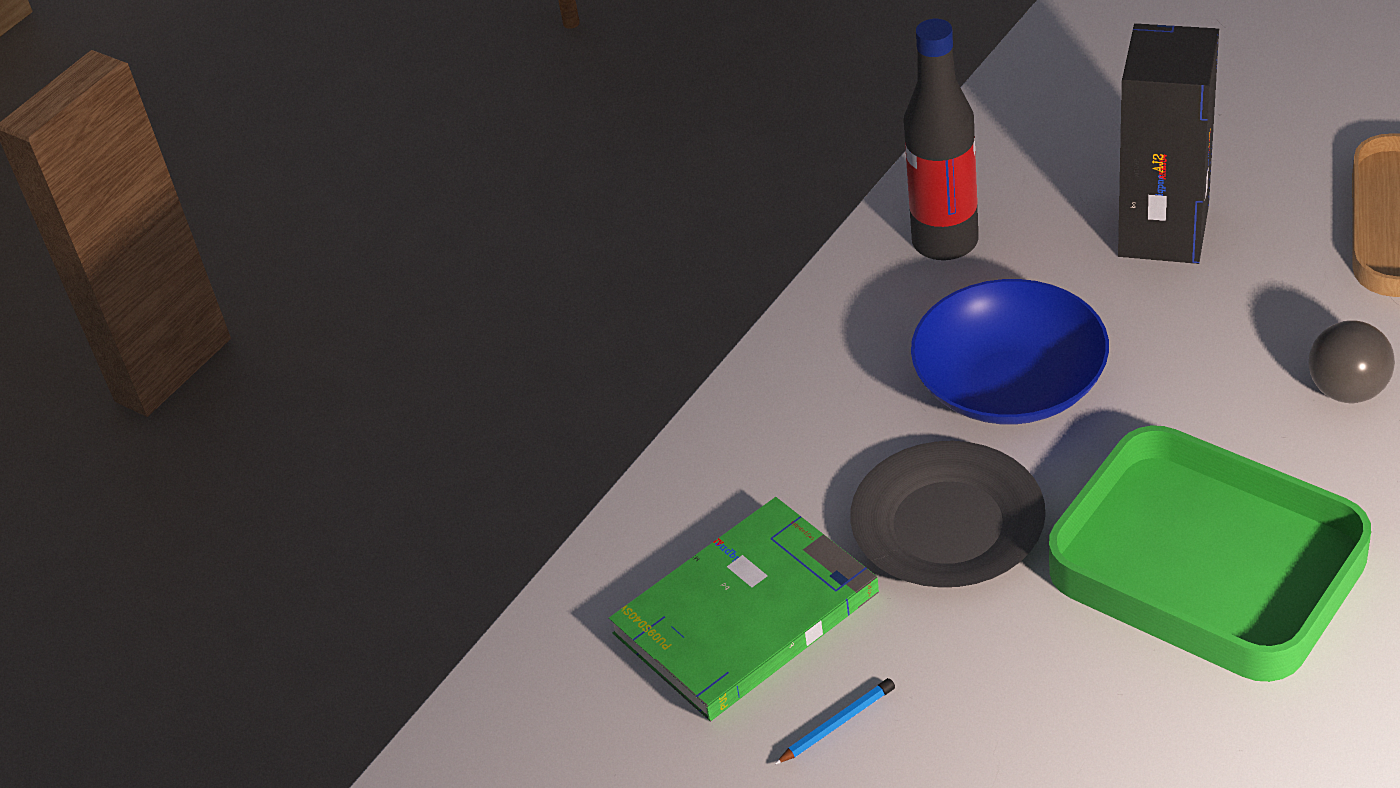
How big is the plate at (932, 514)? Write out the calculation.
Real span ≈ 15.3 cm
Endpoints: (850, 514), (1045, 514)
Apparent span = 1045 - 850 = 195 px
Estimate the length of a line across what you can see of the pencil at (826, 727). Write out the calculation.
Real span ≈ 10.9 cm
Endpoints: (775, 763), (893, 682)
Apparent span = √((893 - 775)² + (763 - 682)²) = 143 px
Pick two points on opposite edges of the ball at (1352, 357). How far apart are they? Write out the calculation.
Real span ≈ 6.5 cm
Endpoints: (1352, 320), (1352, 402)
Apparent span = 402 - 320 = 82 px
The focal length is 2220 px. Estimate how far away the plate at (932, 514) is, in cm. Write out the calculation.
Distance = focal length · real span / apparent span = 2220 · 15.3 / 195 = 174.2 cm
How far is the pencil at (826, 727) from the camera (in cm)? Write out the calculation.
Distance = focal length · real span / apparent span = 2220 · 10.9 / 143 = 169.2 cm
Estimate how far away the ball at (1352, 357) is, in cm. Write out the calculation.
Distance = focal length · real span / apparent span = 2220 · 6.5 / 82 = 176.0 cm
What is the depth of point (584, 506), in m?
2.937
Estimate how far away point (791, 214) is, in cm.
329.7
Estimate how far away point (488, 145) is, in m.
3.497
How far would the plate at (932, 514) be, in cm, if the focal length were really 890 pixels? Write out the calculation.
Distance = focal length · real span / apparent span = 890 · 15.3 / 195 = 69.8 cm
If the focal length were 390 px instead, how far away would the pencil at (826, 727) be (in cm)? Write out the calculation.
Distance = focal length · real span / apparent span = 390 · 10.9 / 143 = 29.7 cm
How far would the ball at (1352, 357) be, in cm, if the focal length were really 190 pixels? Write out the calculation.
Distance = focal length · real span / apparent span = 190 · 6.5 / 82 = 15.1 cm
